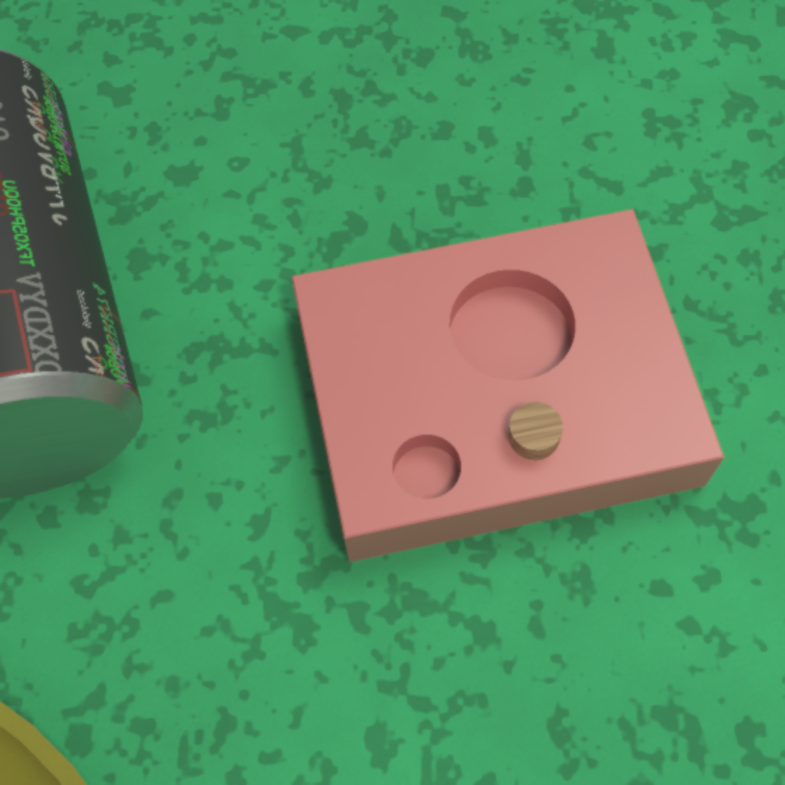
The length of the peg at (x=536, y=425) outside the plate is 7 millimetres.
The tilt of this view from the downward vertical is 25°.
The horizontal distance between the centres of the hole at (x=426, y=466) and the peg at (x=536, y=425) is 31 millimetres.
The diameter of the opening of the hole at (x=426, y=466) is 19 millimetres.
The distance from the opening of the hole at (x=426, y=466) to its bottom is 9 millimetres.
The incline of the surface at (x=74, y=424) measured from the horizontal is 90°.
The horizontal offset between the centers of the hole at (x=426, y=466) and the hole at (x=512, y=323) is 51 millimetres.
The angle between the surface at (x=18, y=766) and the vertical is 62°.
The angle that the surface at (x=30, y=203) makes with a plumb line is 50°.
